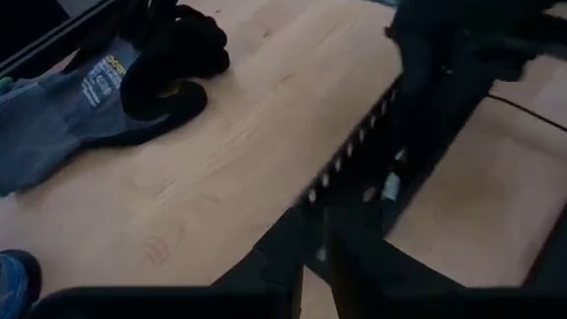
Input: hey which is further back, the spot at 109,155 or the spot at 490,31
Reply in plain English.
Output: I'd go with the spot at 109,155.
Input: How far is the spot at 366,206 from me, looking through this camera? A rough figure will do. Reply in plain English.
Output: 218 millimetres, roughly.
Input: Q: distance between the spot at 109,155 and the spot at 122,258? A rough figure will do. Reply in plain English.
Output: Roughly 93 millimetres.
